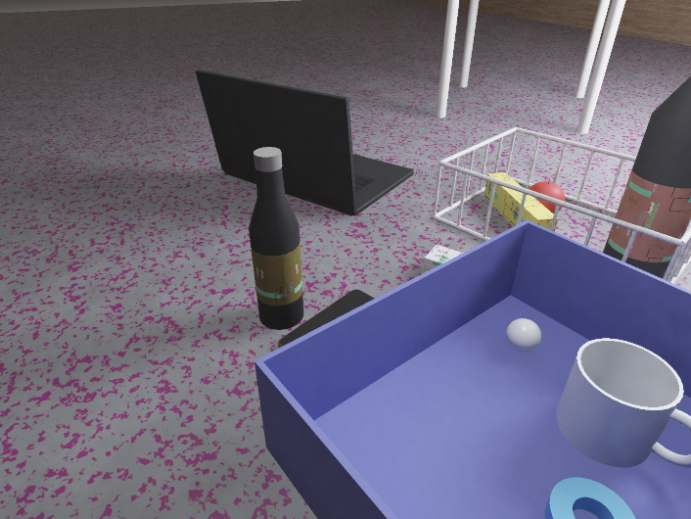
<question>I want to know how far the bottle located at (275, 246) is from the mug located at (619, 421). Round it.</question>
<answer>0.38 m</answer>
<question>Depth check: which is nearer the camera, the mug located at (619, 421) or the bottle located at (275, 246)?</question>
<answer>the mug</answer>
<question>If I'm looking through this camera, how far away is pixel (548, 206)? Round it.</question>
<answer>0.83 m</answer>
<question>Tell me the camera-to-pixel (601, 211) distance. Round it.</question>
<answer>0.89 m</answer>
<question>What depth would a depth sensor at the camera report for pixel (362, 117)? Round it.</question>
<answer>1.36 m</answer>
